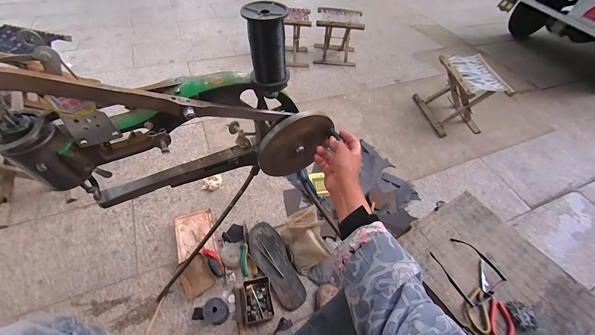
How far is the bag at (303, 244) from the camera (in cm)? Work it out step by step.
Edges: (293, 213), (318, 264)
Physical span ≈ 18.6 cm
Span in pixels = √((318 − 293)² + (264 − 213)²) = 57 px
Focal length ≈ 250 px
Distance from the camera = focal length × physical span ÷ span in pixels = 250 × 18.6 ÷ 57 = 81.6 cm
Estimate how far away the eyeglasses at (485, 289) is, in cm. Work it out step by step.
Edges: (449, 238), (494, 293)
Physical span ≈ 17.8 cm
Span in pixels = √((494 − 449)² + (293 − 238)²) = 71 px
Distance from the camera = focal length × physical span ÷ span in pixels = 250 × 17.8 ÷ 71 = 62.7 cm
